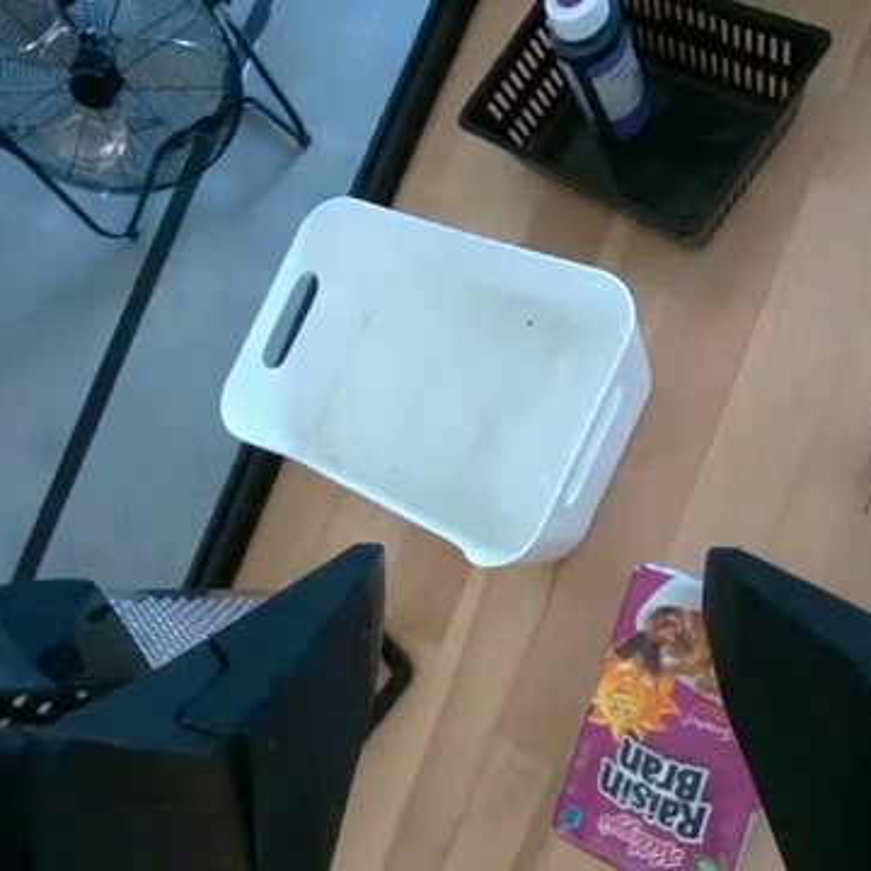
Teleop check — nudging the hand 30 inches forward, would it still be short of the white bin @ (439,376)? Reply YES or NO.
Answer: NO.
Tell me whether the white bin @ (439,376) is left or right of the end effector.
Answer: Left.
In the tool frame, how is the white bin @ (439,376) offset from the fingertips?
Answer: 1.1 inches left, 2.5 inches down, 13.5 inches forward.
